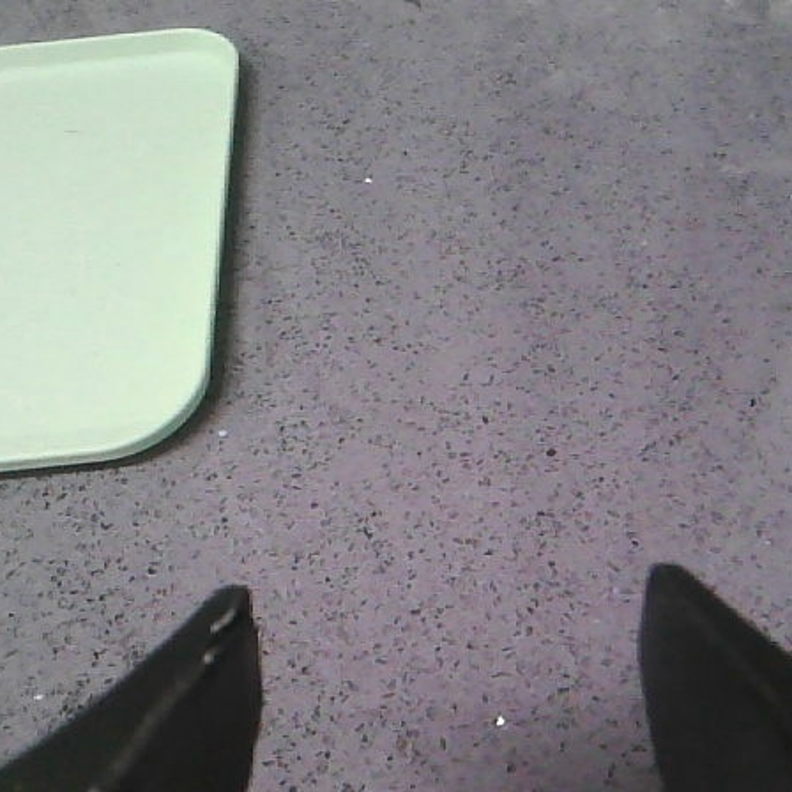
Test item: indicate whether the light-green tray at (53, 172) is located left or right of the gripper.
left
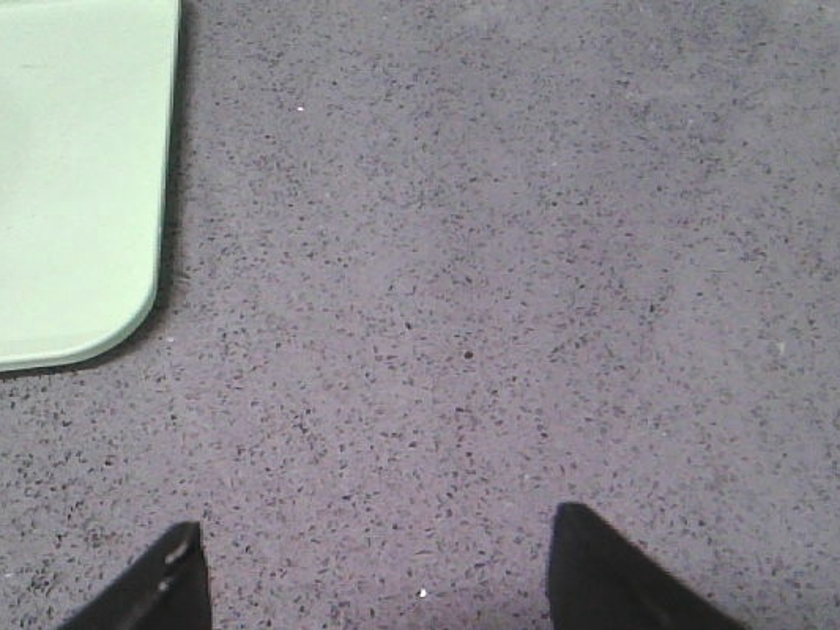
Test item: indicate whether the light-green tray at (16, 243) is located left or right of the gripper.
left
